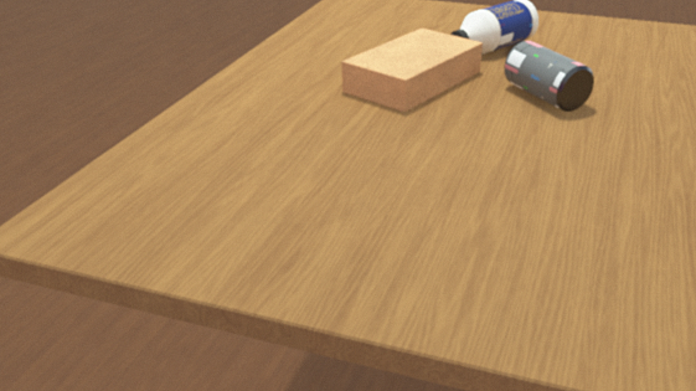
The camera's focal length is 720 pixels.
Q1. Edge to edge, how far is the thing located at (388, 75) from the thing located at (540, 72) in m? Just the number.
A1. 0.057

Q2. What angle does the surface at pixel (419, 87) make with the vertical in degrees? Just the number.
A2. 0

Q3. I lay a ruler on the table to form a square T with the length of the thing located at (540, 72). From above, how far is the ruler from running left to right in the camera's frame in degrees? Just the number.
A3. 27

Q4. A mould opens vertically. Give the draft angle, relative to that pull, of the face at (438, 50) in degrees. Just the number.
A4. 90

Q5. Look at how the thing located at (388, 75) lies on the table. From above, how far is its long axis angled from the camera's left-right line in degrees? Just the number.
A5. 50

